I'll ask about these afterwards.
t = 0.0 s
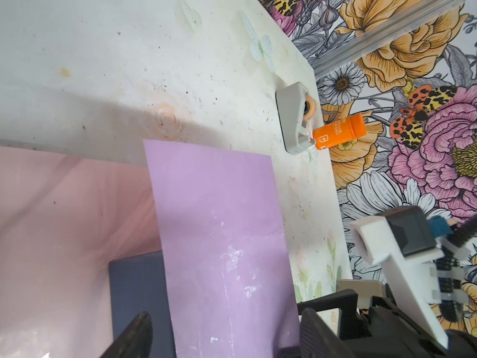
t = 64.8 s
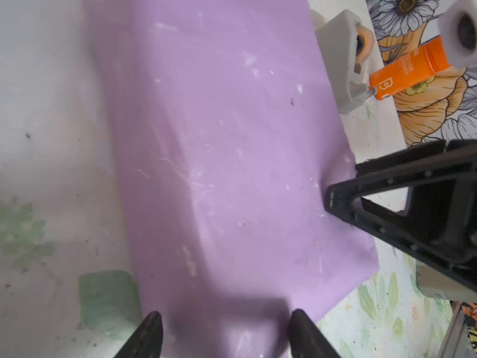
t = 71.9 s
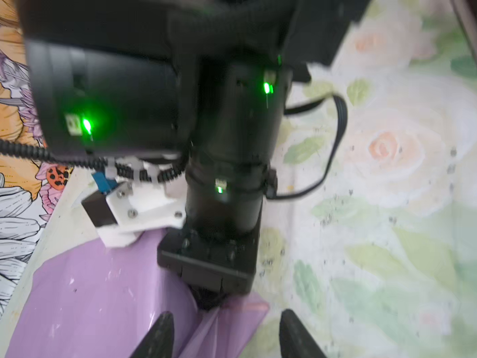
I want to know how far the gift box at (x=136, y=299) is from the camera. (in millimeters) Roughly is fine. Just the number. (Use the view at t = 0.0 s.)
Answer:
144
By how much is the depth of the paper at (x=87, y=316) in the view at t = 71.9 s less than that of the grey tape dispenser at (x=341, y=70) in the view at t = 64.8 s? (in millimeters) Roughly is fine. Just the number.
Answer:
108
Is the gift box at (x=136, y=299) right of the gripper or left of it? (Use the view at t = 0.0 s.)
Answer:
left
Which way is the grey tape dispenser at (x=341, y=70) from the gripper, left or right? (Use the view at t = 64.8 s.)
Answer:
right
